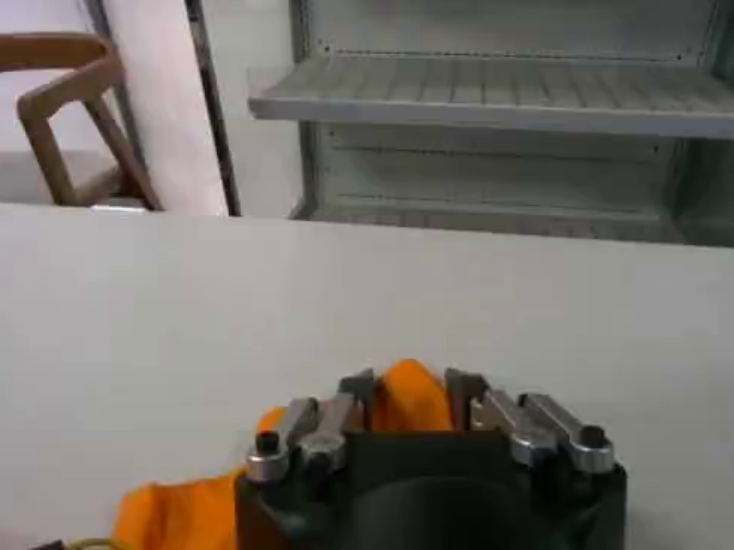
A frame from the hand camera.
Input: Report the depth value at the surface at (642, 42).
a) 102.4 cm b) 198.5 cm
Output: a
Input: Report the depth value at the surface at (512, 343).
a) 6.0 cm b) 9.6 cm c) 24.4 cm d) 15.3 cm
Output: c
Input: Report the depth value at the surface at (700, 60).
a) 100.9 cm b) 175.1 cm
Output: a
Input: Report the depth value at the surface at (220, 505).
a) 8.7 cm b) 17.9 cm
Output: b
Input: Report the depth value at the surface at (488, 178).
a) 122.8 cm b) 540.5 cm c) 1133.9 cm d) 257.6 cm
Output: a
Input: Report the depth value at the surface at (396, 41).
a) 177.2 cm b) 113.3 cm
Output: b
